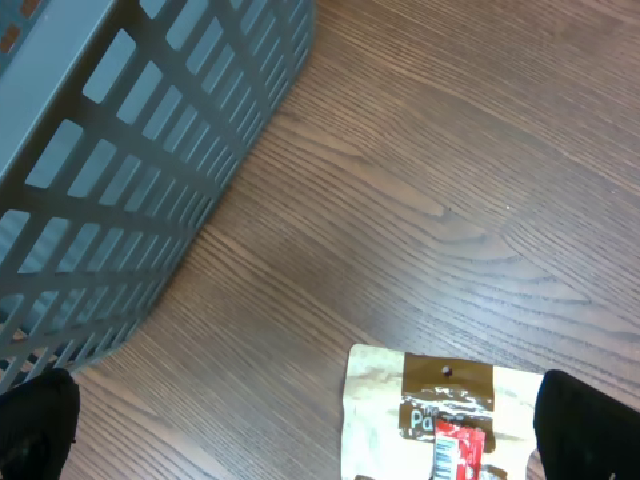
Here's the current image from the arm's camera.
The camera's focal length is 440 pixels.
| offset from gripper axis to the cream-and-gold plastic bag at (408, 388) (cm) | 8.3 right, 17.9 down |
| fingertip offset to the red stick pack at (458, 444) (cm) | 11.3 right, 19.7 down, 14.5 forward |
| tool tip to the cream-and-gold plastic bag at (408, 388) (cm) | 26.9 |
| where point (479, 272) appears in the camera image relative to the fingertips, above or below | above |
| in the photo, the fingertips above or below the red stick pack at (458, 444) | above |
